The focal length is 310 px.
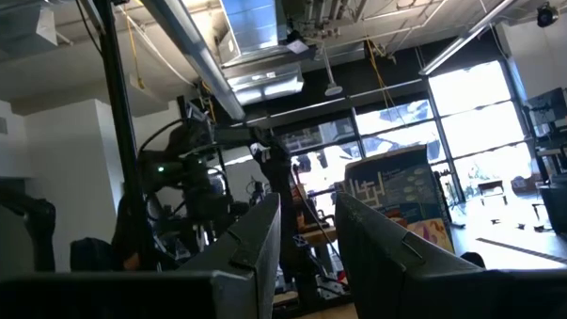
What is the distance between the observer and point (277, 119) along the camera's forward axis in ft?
13.62

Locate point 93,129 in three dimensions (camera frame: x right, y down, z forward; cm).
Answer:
(-184.7, -29.2, 296.8)

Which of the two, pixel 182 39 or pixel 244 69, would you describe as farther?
pixel 244 69

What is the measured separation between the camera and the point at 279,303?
74.1cm

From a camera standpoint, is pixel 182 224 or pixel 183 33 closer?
pixel 182 224

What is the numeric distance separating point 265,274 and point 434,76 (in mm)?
4598

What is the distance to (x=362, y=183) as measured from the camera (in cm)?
69.4

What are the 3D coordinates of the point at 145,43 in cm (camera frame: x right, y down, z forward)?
(-119.8, -100.3, 264.5)

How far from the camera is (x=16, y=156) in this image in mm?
2790

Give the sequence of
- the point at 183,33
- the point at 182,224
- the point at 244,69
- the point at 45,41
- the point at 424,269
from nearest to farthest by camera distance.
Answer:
the point at 424,269 → the point at 182,224 → the point at 45,41 → the point at 183,33 → the point at 244,69

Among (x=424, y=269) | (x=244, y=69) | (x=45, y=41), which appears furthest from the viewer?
(x=244, y=69)

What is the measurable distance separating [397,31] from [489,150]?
6.327 ft

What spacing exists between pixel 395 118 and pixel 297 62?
159.0cm

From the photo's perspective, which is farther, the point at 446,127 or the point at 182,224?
the point at 446,127

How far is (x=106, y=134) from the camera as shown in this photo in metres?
3.02

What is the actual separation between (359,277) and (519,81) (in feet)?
15.39

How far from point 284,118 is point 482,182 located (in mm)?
2691

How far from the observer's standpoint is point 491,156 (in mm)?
3851

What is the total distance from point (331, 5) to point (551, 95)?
2748mm

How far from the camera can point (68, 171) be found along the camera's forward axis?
2914mm

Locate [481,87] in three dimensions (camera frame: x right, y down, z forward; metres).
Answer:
(2.624, -0.944, 3.967)

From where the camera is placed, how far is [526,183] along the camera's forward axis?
12.153ft

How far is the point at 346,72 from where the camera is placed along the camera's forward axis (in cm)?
417.2
